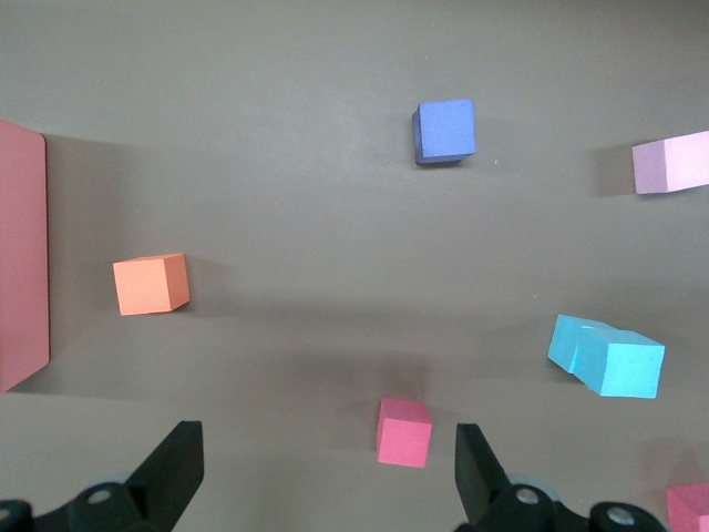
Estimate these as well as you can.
left or right from the gripper to the orange cube at (151, 283): left
the blue block at (444, 124) up/down offset (gripper frame) (centimetres; positive means down): -20
lateral correction for the blue block at (444, 124): right
sensor-to-blue block at (444, 124) distance (centimetres): 47
sensor-to-orange cube at (151, 283) distance (centimetres): 49
